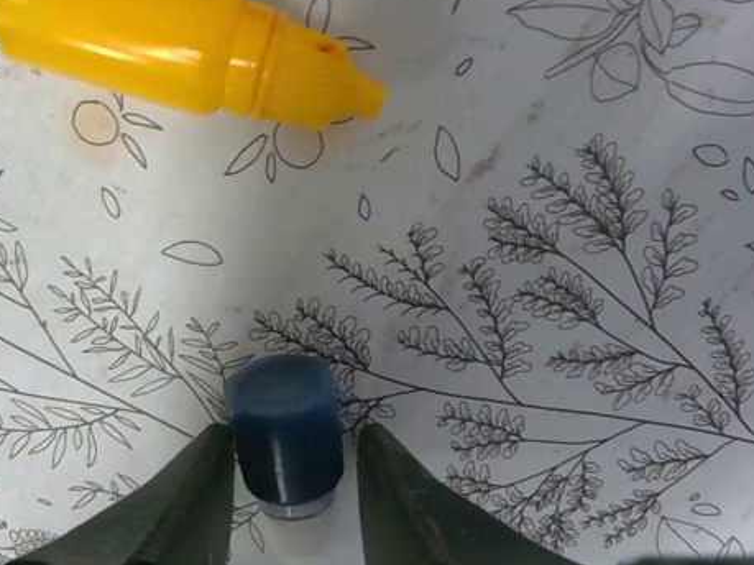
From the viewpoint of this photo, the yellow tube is 4.1 inches away.
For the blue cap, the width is 0.8 inches.
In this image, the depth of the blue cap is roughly 5.1 inches.
